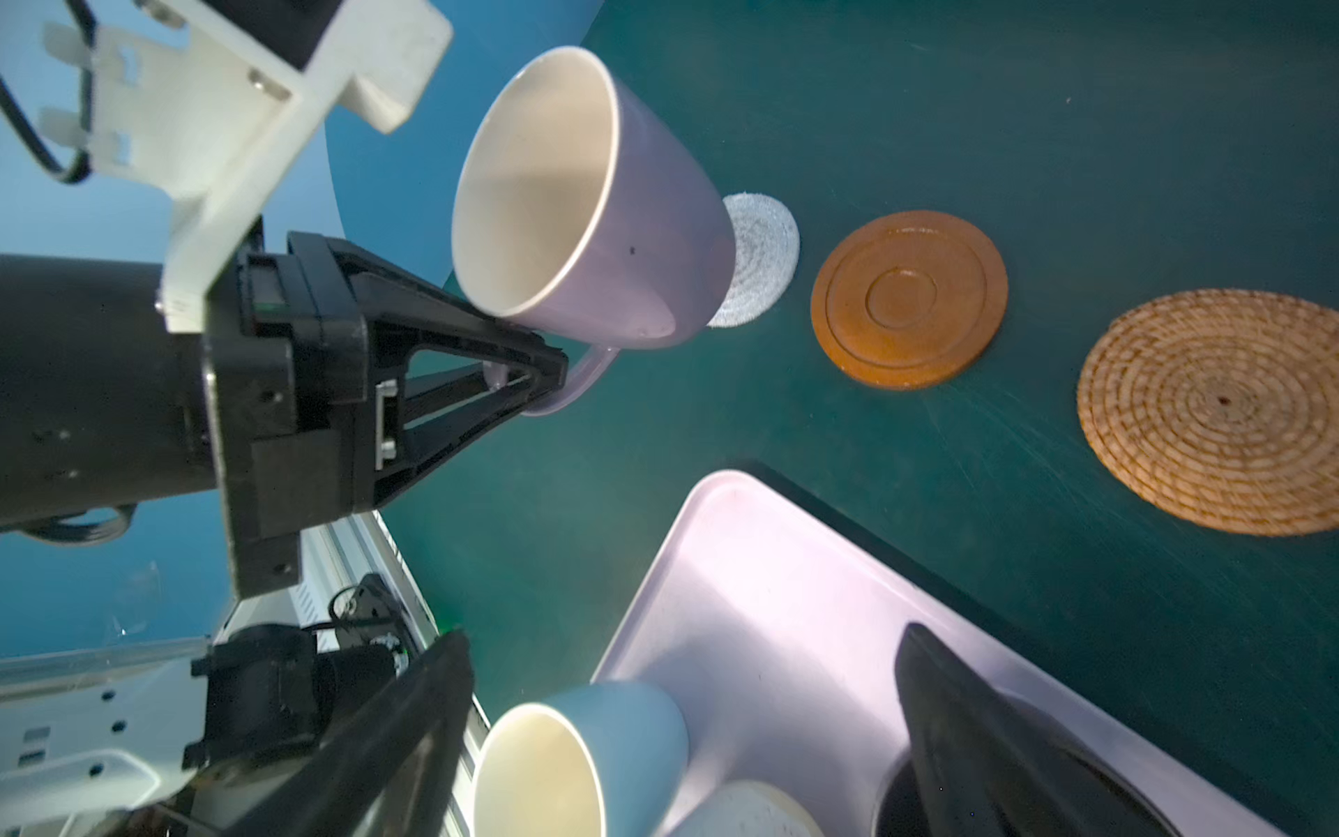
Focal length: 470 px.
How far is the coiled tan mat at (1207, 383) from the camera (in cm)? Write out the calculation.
True size ≈ 10.8 cm
Edge pixels: (1207, 289), (1207, 527)
Size in pixels = 527 − 289 = 238 px
Depth = focal length × true size ÷ size in pixels = 470 × 10.8 ÷ 238 = 21.3 cm
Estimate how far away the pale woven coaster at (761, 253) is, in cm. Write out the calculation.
True size ≈ 9.7 cm
Edge pixels: (750, 322), (765, 194)
Size in pixels = √((765 − 750)² + (322 − 194)²) = 129 px
Depth = focal length × true size ÷ size in pixels = 470 × 9.7 ÷ 129 = 35.3 cm
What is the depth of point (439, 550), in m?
0.44
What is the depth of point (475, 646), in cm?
39.3
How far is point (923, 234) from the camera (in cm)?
29.7
